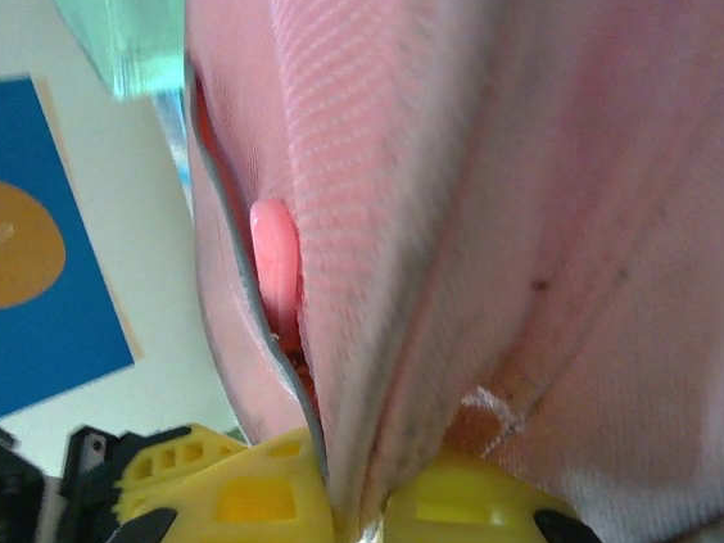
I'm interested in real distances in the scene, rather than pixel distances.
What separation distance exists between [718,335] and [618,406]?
0.69 inches

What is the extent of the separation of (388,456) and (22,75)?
715 mm

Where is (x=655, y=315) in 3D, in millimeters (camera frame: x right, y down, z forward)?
(44, 7, 77)

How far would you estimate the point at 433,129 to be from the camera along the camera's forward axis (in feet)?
0.203

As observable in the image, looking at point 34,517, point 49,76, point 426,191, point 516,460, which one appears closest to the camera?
point 426,191

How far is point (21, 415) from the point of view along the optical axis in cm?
67.1

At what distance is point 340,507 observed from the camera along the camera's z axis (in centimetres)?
6.5

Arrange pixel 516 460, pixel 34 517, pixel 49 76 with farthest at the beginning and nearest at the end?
pixel 49 76, pixel 34 517, pixel 516 460

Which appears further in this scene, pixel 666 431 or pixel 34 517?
pixel 34 517

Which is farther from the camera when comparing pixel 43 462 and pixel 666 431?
pixel 43 462

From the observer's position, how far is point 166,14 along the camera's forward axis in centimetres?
36.7

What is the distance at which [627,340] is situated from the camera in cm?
7.8

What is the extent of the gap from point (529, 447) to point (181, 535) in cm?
5.6

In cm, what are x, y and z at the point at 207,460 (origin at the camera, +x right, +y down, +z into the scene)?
(-7.0, 8.6, 22.7)

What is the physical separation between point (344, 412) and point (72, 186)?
2.300ft

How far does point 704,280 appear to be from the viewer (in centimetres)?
7.3

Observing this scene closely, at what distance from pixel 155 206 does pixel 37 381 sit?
290 mm

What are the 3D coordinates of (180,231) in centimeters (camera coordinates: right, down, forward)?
(-26.8, -5.9, 73.7)

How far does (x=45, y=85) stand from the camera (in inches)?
23.87

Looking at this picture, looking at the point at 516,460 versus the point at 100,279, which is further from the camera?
the point at 100,279

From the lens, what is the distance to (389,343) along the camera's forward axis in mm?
68

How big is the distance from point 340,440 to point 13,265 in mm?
715

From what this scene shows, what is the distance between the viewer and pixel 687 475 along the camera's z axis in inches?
3.00
